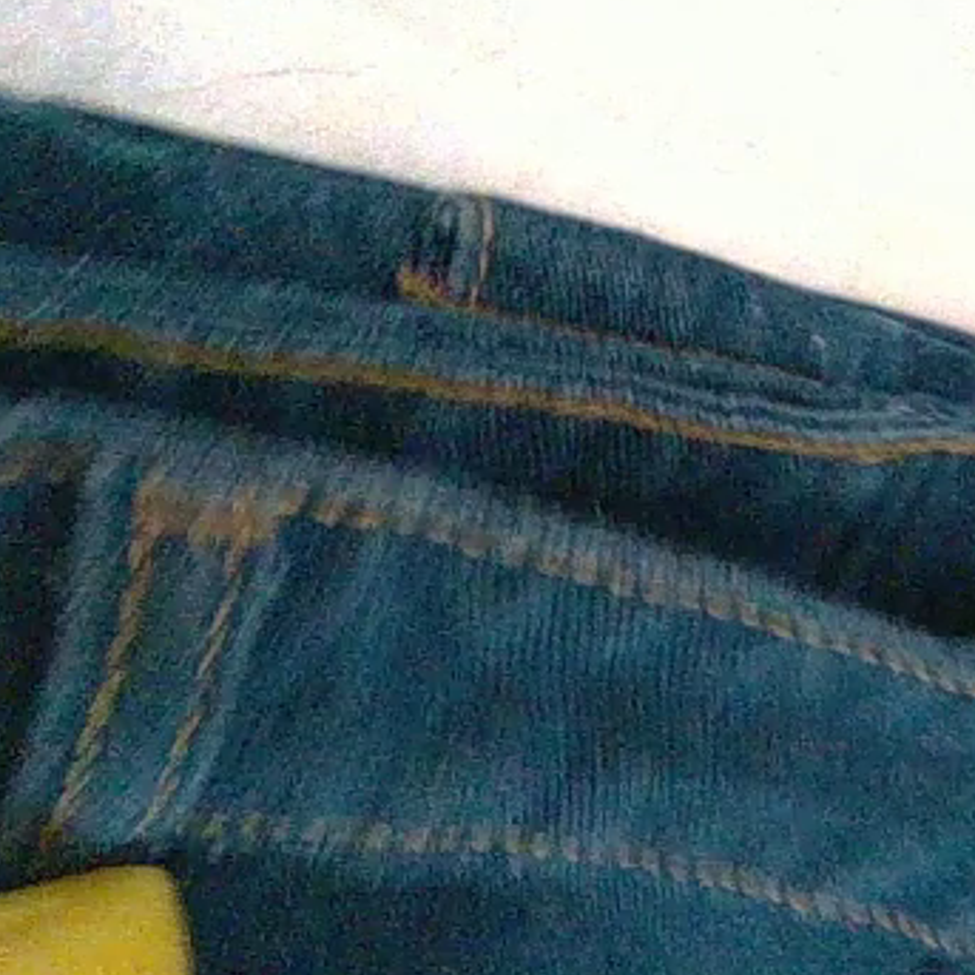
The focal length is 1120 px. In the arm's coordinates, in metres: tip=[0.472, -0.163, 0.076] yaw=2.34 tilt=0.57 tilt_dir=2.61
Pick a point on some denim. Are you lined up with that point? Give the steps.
Denim: at (621, 663)
Spot straight below the gripper: (491, 786)
Offset right in the picture ≈ 0.013 m
Offset up in the picture ≈ 0.012 m
Picture right, in the arm's axes = (cos(yaw), sin(yaw)) = (cos(2.34), sin(2.34)) = (-0.696, 0.718)
Picture up, in the arm's axes = (-sin(yaw), cos(yaw)) = (-0.718, -0.696)
Move = offset right × picture right + offset up × picture up = 0.013 × (-0.696, 0.718) + 0.012 × (-0.718, -0.696) = (-0.018, 0.001) m
Goal = tip + move = (0.472, -0.163) + (-0.018, 0.001) = (0.454, -0.162) m
Distance to move = √((-0.018)² + 0.001²) = 0.018 m
Lined up (within 0.02 m)? 0.018 < 0.02, so yes
